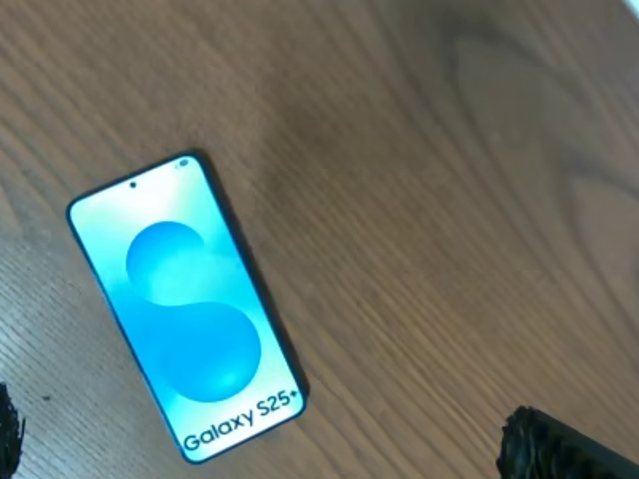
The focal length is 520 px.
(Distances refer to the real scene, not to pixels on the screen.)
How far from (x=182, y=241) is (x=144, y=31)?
11.2 cm

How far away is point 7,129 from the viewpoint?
0.807ft

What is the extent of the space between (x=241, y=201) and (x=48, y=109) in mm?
110

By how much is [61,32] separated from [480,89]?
0.237 m

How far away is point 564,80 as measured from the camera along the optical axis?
33.8cm

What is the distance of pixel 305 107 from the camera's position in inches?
11.46

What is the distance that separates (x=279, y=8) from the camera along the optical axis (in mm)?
284

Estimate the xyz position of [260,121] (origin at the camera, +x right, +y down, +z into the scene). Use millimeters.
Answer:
(-33, -65, 284)

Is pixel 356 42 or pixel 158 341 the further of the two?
pixel 356 42

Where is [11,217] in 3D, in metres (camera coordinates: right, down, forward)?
(-0.157, -0.012, 0.248)

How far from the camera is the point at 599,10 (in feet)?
1.121

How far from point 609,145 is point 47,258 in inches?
13.52

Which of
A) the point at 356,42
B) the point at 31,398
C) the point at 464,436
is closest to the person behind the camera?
the point at 31,398

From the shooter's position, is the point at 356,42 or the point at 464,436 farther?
the point at 464,436

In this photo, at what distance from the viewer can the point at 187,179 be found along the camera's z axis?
265 mm

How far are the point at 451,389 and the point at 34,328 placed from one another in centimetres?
24.4

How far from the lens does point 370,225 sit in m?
0.305

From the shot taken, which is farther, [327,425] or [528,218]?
[528,218]

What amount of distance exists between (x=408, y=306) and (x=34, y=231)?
0.214m

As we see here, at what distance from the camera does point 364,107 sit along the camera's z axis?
11.85 inches

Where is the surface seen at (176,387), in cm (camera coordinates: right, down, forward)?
(-7.7, 8.0, 27.0)

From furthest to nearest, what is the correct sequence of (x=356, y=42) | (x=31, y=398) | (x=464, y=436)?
(x=464, y=436) > (x=356, y=42) > (x=31, y=398)

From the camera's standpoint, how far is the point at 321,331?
300 mm
